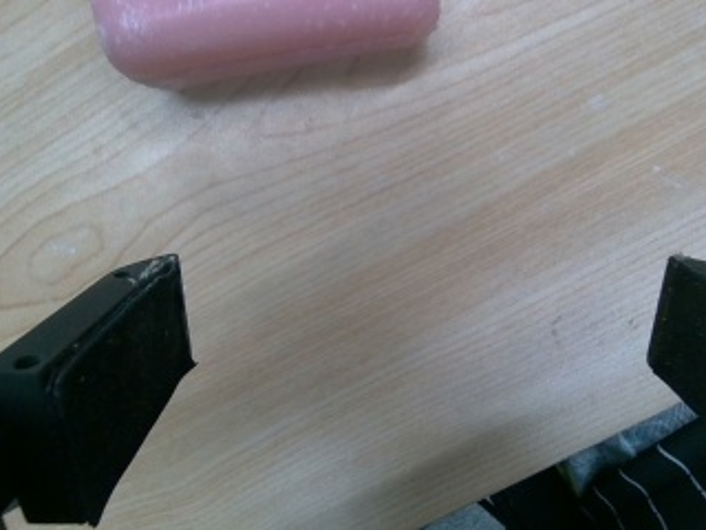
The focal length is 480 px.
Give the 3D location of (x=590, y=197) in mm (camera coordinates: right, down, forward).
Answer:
(66, -19, 130)

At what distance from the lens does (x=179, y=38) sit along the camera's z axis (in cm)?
10.3

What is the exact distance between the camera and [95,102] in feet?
0.44

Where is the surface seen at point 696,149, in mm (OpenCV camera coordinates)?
(94, -32, 127)

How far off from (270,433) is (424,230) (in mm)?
77

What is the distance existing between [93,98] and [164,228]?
0.04m

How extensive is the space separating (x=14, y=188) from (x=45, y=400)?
105 mm

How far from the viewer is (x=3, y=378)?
5.8cm

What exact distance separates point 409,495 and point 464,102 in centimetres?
11.8

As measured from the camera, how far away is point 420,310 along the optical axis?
13.7 cm

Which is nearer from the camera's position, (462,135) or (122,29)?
(122,29)

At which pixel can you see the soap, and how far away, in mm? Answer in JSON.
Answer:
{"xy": [265, 36], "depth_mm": 103}

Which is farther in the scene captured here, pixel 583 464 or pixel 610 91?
pixel 583 464

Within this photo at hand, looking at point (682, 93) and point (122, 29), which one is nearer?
point (122, 29)

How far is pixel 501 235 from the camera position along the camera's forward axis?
0.13 meters

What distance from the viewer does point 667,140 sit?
0.417 ft

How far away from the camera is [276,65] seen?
0.11 metres

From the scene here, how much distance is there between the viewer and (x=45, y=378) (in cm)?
5.9
